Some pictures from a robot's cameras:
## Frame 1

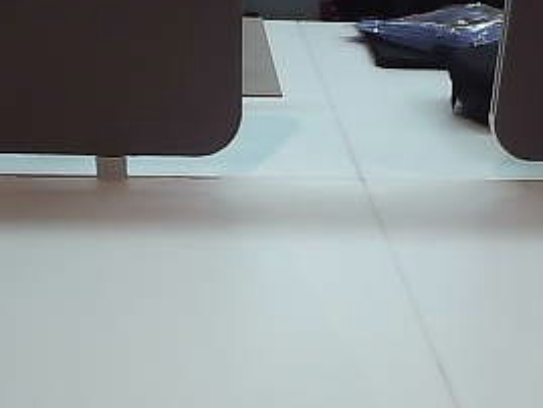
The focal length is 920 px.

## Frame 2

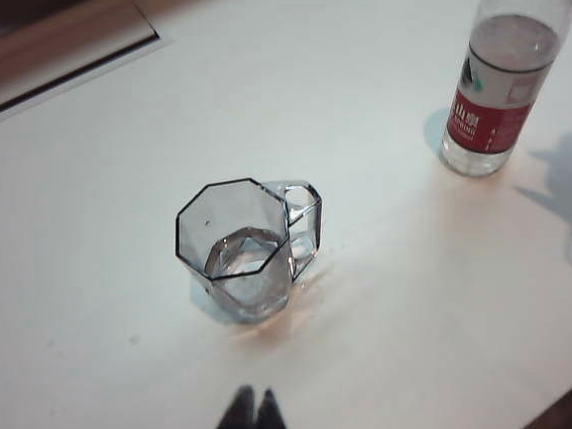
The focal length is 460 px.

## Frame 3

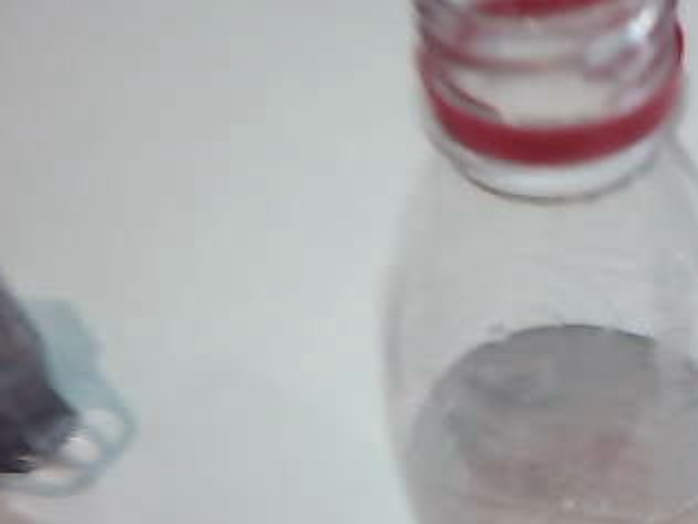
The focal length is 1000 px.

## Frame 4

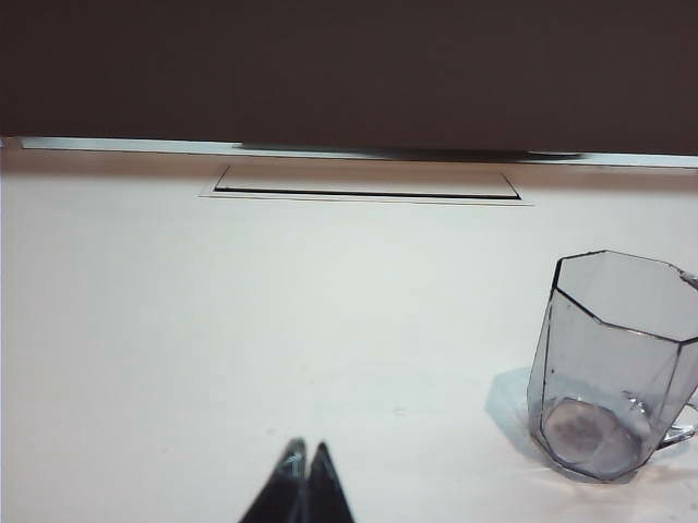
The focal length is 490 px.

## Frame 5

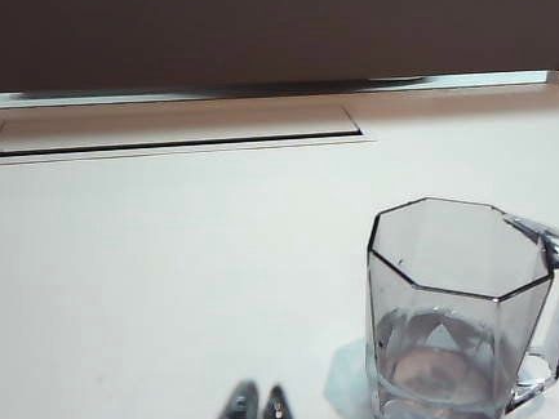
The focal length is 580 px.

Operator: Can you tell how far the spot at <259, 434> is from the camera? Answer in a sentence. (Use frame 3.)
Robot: The picture puts the spot at <259, 434> at a depth of 361 millimetres.
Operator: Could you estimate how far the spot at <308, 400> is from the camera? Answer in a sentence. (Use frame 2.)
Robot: The spot at <308, 400> appears at a camera distance of 345 millimetres.
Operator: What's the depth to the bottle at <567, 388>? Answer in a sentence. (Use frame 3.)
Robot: The picture puts the bottle at <567, 388> at a depth of 133 millimetres.
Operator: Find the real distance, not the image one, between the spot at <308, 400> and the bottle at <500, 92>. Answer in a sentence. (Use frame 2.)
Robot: The distance separating the spot at <308, 400> and the bottle at <500, 92> is roughly 276 millimetres.
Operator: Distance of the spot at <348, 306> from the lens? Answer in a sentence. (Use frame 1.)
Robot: The estimated depth of the spot at <348, 306> from the camera is 535 millimetres.
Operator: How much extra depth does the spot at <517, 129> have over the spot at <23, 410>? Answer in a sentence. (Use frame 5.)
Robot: The spot at <517, 129> is more remote from the camera than the spot at <23, 410> by 319 millimetres.
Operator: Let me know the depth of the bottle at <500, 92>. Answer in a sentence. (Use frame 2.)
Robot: From where the picture was taken, the bottle at <500, 92> is about 346 millimetres away.
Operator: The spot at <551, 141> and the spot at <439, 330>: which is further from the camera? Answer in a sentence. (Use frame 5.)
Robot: Comparing the spot at <551, 141> with the spot at <439, 330>, the object at greater depth is the spot at <551, 141>.
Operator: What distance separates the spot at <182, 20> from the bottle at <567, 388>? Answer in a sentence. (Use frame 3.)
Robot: The bottle at <567, 388> lies at a distance from the spot at <182, 20> of about 471 millimetres.
